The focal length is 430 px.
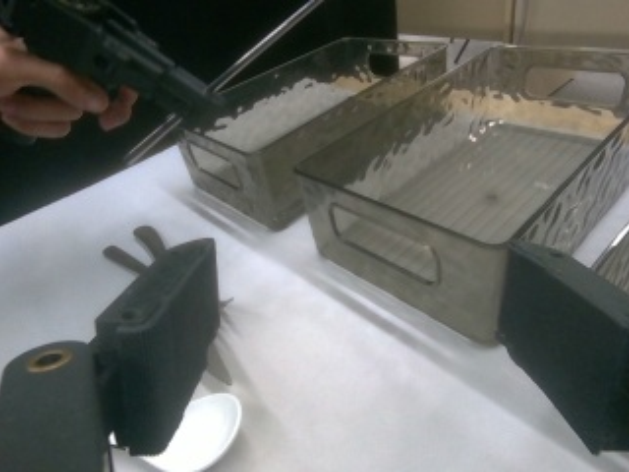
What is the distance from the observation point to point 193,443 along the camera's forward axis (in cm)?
21.4

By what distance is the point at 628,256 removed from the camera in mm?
196

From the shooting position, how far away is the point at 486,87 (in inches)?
16.31

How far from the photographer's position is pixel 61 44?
242 millimetres

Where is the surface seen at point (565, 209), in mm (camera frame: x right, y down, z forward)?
(137, -14, 230)

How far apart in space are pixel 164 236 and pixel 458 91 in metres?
0.30

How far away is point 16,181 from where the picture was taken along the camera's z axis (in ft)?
3.32

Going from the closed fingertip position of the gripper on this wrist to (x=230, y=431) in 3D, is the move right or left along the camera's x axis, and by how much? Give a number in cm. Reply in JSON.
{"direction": "left", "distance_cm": 5.0}

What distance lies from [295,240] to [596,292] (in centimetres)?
28.4

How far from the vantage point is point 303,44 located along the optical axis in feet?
3.13

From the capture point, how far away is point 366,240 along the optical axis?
0.32 meters

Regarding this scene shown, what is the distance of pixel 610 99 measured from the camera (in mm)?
353

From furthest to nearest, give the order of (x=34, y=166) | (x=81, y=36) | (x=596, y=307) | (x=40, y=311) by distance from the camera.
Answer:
(x=34, y=166) → (x=40, y=311) → (x=81, y=36) → (x=596, y=307)

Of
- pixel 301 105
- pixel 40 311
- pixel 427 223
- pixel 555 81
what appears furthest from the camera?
pixel 301 105

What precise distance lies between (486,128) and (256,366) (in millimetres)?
327

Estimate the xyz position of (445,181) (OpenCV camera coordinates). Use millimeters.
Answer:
(113, -47, 368)

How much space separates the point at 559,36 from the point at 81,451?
1687 millimetres

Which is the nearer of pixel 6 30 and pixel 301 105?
pixel 6 30

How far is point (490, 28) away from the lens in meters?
1.54

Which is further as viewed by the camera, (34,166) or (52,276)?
(34,166)

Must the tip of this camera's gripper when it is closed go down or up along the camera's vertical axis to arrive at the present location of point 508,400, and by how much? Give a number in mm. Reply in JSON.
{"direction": "down", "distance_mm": 74}

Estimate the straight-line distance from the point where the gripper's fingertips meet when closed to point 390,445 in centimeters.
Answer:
13.6

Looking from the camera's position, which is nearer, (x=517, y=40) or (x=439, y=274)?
(x=439, y=274)

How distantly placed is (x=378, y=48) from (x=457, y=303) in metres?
0.37

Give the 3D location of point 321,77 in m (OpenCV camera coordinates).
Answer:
(0.009, -0.196, 0.529)

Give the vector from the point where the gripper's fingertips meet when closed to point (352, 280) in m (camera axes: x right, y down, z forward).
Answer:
(0.017, 0.023, 0.189)

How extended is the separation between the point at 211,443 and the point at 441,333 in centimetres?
14.0
